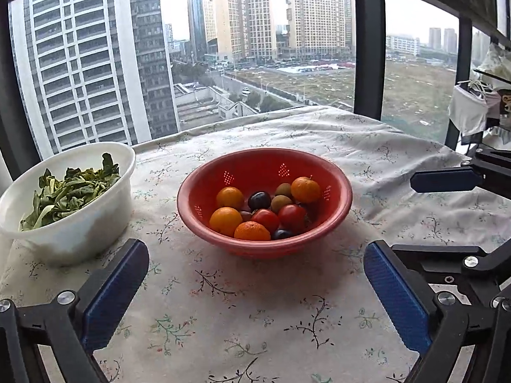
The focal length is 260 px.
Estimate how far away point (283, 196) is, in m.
0.376
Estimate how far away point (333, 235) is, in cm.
33.4
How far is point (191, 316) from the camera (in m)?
0.238
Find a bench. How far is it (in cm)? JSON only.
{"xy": [246, 341], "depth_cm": 21.3}
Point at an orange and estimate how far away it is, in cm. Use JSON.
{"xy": [226, 220], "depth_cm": 32.5}
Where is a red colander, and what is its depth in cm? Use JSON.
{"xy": [263, 248], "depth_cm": 24.3}
